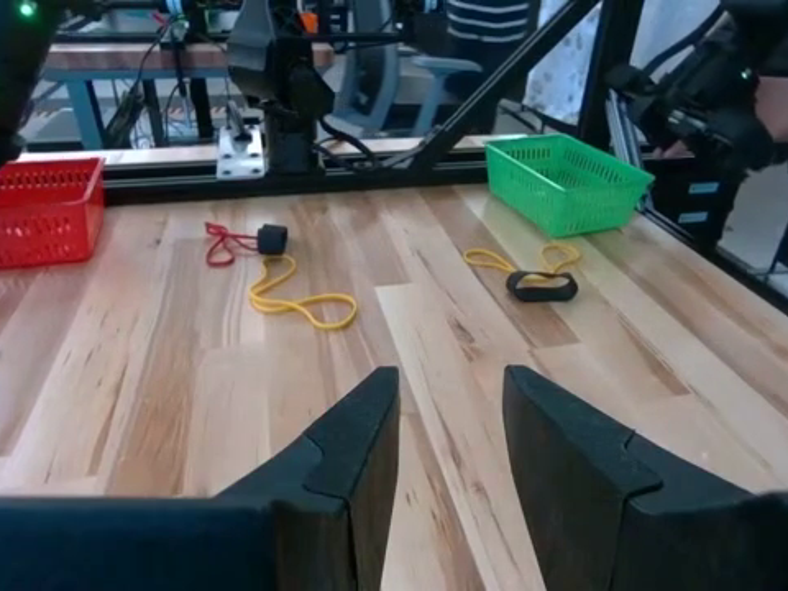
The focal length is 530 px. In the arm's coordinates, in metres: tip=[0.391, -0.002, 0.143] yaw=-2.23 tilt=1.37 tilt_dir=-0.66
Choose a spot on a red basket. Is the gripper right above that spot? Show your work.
Red basket: pixel (32, 227)
Going straight down, the gripper lands: below the picture
Error right in the picture ≈ -0.310 m
Error up in the picture ≈ 0.302 m
Picture right, in the arm's axes = (cos(yaw), sin(yaw)) = (cos(-2.23), sin(-2.23)) = (-0.612, -0.790)
Picture up, in the arm's axes = (-sin(yaw), cos(yaw)) = (0.790, -0.612)
Move = error right × picture right + error up × picture up = -0.310 × (-0.612, -0.790) + 0.302 × (0.790, -0.612) = (0.428, 0.060) m
Target = tip + move = (0.391, -0.002) + (0.428, 0.060) = (0.819, 0.058) m
Distance to move = √(0.428² + 0.060²) = 0.432 m
Lined up (within 0.02 m)? 0.432 ≥ 0.02, so no
